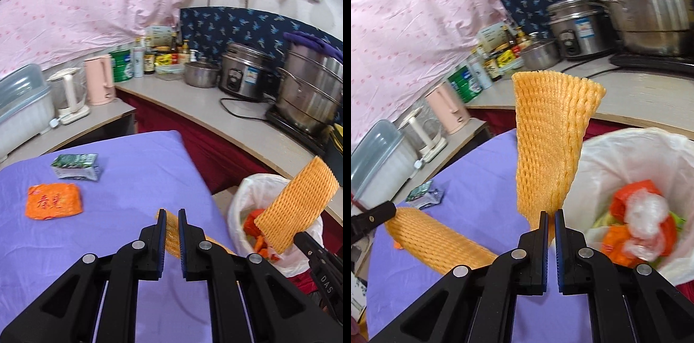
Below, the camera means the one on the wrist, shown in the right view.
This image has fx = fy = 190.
The camera is separated from point (434, 38) by 30 in.
Point (593, 130) and point (482, 182) sit about 12 in from each other.
The distance between the lens and point (578, 131) is 4 in.
In this photo, of point (514, 52) and point (560, 215), the more distant one is point (514, 52).
